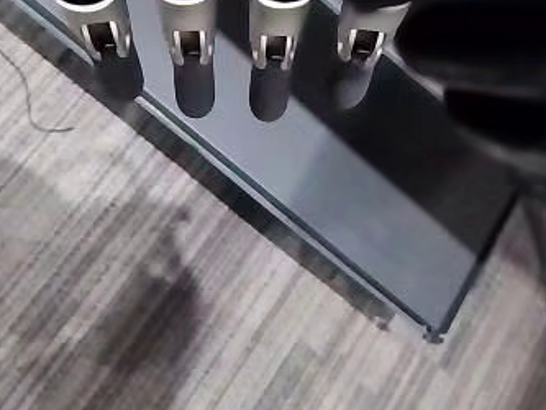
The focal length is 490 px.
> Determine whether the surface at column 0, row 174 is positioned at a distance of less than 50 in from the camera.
Yes.
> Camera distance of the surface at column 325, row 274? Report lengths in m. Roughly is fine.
~0.70 m.
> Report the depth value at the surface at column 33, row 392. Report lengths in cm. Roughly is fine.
~54 cm.
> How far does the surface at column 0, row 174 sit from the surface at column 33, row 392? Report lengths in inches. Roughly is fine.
~10 in.
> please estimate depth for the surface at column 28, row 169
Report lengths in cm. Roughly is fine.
~56 cm.
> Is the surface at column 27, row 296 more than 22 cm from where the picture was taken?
Yes.
